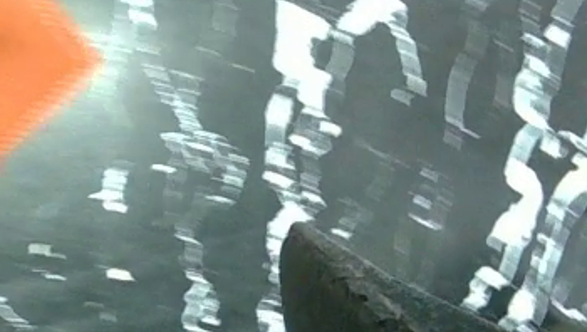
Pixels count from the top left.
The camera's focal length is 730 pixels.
I want to know how far point (488, 32) is from the camera. Answer in cm. 32.2
I want to know how far point (195, 290) is from the camera. Answer in cm. 28.2
I want to know how far point (171, 151) is from the camera. Answer in cm. 24.9
